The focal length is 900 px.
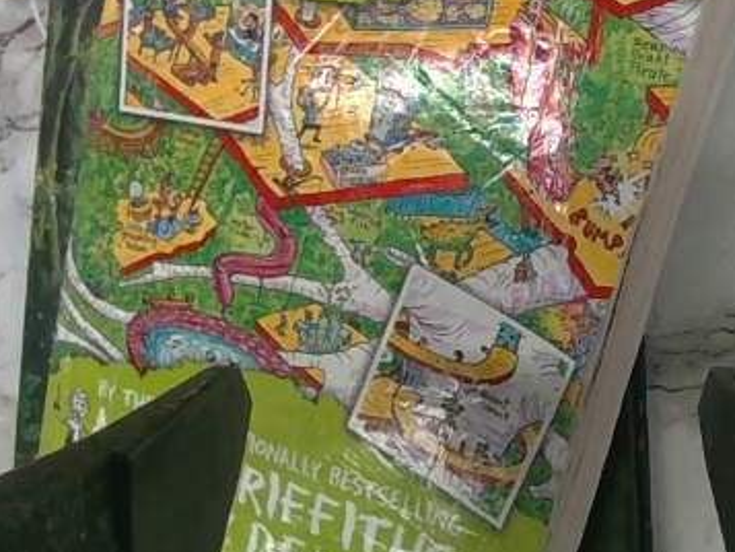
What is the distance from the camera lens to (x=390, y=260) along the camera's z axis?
0.573ft

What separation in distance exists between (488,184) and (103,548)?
0.090 m

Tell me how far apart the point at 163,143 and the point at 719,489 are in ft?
0.439

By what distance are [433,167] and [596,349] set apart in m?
0.045

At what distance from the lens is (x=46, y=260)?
0.256m

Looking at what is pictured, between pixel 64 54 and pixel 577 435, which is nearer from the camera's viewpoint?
pixel 577 435

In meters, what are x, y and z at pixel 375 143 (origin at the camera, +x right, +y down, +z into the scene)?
(0.002, -0.025, 0.173)

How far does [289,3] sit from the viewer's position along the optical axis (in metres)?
0.178

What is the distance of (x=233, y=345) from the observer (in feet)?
0.648

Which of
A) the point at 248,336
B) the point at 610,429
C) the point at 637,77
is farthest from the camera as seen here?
the point at 248,336

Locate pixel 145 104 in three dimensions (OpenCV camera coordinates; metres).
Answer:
(-0.047, -0.037, 0.201)

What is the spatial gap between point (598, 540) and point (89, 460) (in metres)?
0.136

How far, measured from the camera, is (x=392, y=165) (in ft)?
0.562

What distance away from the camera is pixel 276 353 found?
0.192 meters

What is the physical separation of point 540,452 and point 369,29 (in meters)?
0.085

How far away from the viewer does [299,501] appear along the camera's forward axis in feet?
0.637

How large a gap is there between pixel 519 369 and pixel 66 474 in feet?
0.279

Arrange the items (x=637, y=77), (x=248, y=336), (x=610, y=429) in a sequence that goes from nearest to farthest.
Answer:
1. (x=637, y=77)
2. (x=610, y=429)
3. (x=248, y=336)

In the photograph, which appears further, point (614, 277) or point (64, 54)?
point (64, 54)

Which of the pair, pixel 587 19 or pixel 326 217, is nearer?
pixel 587 19

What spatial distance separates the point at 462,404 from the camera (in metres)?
0.170

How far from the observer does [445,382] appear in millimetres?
171

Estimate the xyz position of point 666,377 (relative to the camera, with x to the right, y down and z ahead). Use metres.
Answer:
(0.072, 0.025, 0.208)
